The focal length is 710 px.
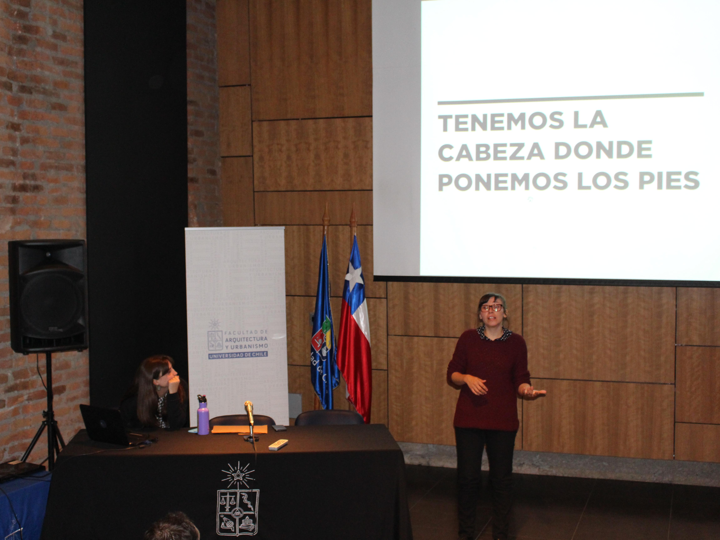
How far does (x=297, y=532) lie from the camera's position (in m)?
3.51

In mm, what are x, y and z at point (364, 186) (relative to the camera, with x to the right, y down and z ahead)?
(37, -677, 5760)

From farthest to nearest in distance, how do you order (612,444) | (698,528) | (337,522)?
(612,444)
(698,528)
(337,522)

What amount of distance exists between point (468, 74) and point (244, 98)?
194 cm

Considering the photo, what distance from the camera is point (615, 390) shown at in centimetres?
530

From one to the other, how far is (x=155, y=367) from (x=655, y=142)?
12.0 ft

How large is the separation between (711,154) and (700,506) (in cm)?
240

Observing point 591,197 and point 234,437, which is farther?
point 591,197

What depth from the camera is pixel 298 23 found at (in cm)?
587

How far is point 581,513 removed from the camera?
15.5ft

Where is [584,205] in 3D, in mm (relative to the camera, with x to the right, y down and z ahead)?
(1616, -461, 5144)

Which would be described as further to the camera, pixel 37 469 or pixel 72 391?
pixel 72 391

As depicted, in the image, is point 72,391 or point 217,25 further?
point 217,25

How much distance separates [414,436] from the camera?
578 cm

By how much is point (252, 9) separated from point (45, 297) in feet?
10.4

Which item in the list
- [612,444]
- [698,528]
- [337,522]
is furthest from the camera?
[612,444]

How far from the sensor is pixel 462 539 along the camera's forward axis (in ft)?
14.0

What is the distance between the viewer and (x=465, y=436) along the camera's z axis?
4.12 meters

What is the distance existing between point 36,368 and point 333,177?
105 inches

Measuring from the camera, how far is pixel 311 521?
3523 mm

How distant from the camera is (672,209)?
4.98 metres

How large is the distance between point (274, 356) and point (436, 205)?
5.54 ft

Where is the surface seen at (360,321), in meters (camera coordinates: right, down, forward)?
(0.00, 0.40, 5.56)
